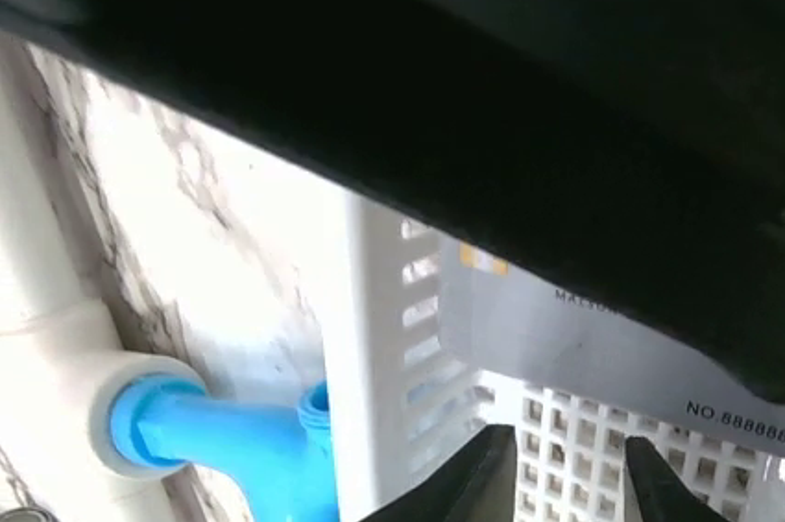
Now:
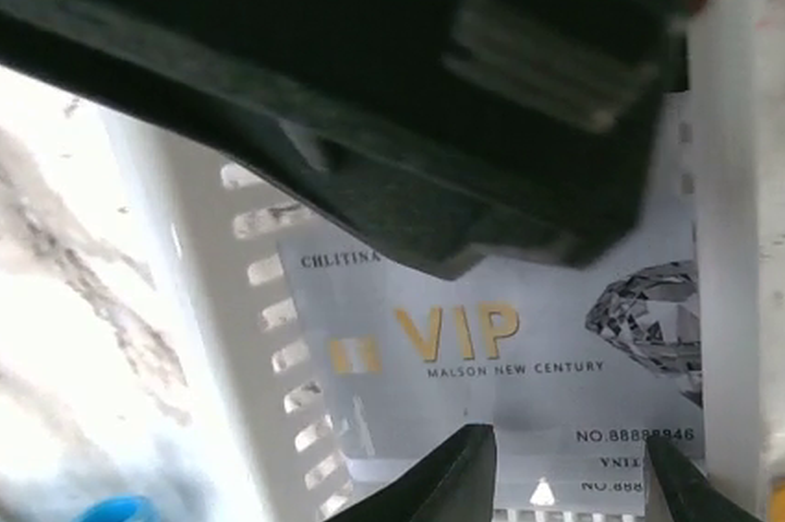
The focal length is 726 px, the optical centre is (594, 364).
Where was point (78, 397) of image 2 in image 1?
[309, 261]
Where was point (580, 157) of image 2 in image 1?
moved
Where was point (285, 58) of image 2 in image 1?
moved
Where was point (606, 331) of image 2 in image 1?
moved
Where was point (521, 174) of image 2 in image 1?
moved
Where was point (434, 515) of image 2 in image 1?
on the gripper
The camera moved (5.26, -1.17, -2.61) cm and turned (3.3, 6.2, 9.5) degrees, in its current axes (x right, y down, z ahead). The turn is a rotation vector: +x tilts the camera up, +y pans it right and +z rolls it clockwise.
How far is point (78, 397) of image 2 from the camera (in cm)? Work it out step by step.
In image 1: (309, 261)
Lens distortion: small
With the camera's turn undone = (309, 261) rotated by (-3.3, -6.2, -9.5) degrees = (205, 356)
Shift in x = 205 - 78 = 127 px
Pixels from centre = 205 - 594 = -389 px
Depth = (focal length * move right - pixels from centre * move ahead) / shift = (726 * 5.26 - (-389) * (-2.61)) / 127 = (3818.76 - 1015.29) / 127 = 2803.47 / 127 = 22.1 cm
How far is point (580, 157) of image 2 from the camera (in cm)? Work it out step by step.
In image 1: it moved, so can't triangulate
Depth by eye ~ 4.7 cm
